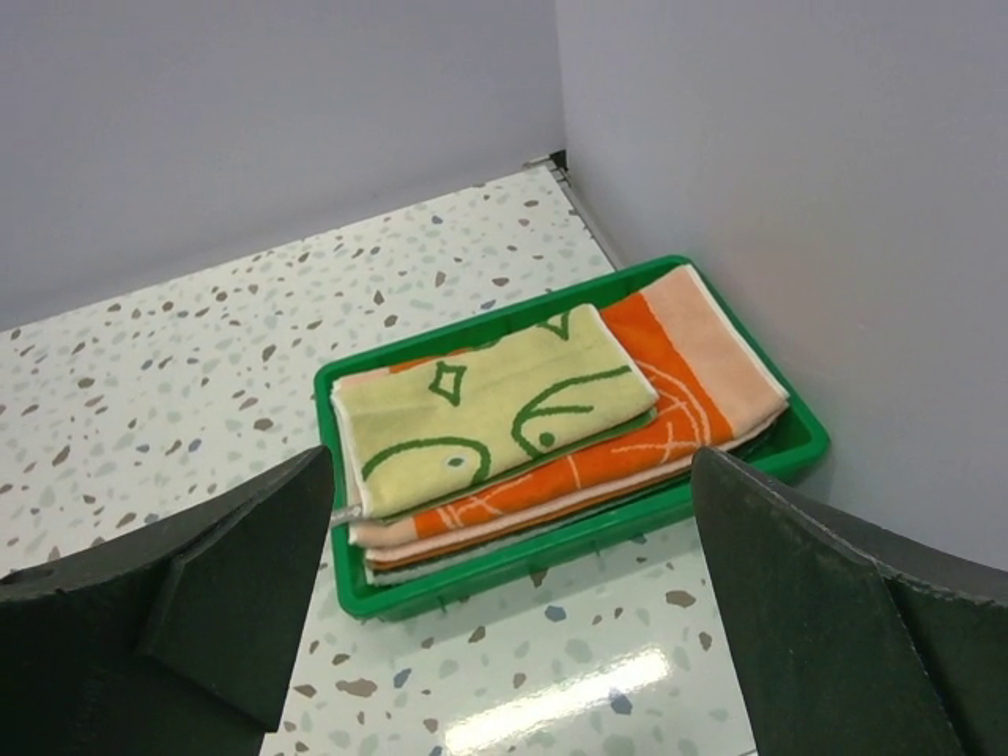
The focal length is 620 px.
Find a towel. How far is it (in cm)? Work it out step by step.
Pixel: (435, 429)
Endpoints: (348, 455), (635, 364)
Size in the image = sqrt((635 - 348)^2 + (455 - 364)^2) = 301 px
Actual size ≈ 24.5 cm
Depth = focal length * actual size / size in the image = 620 * 24.5 / 301 = 50.5 cm
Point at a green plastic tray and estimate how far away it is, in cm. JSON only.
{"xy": [796, 441], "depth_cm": 46.9}
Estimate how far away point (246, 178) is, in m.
0.78
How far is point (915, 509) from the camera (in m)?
0.39
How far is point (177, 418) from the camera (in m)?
0.64
